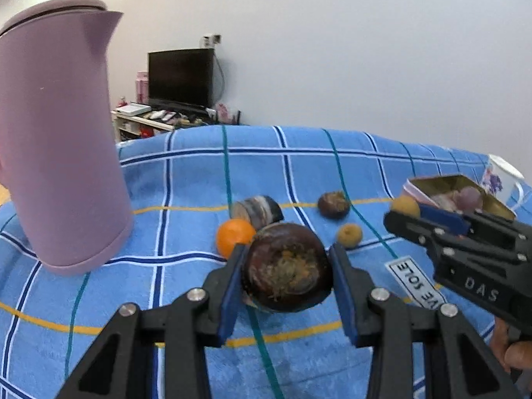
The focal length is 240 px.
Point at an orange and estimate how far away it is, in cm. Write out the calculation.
Position in the image: (234, 232)
Endpoints: (217, 246), (250, 223)
Span in the image = sqrt((250 - 217)^2 + (246 - 223)^2) = 40 px
True span: about 3.5 cm
Depth = focal length * true span / span in the image = 240 * 3.5 / 40 = 21.0 cm
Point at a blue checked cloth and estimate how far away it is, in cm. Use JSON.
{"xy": [296, 372], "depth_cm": 12.3}
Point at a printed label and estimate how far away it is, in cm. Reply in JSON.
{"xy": [404, 268], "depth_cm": 21.5}
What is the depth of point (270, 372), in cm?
12.1
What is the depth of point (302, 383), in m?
0.116
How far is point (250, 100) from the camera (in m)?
1.554
